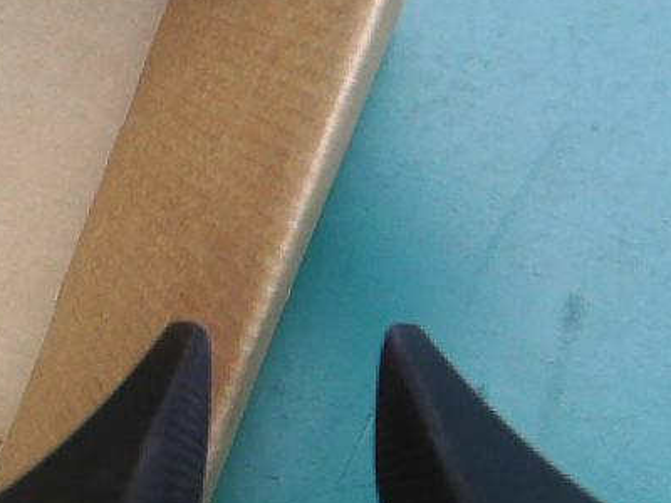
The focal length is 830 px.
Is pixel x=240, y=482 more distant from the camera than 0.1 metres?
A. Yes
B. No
A
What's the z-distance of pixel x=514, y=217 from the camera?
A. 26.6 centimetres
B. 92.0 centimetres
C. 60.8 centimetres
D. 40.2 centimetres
A
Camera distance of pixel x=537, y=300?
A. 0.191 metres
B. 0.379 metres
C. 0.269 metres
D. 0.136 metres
C
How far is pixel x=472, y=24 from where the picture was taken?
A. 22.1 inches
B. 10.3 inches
B
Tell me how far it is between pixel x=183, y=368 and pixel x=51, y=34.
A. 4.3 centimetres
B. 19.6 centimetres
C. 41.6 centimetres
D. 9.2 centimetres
B
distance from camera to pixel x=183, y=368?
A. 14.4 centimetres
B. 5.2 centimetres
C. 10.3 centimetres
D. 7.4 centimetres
C
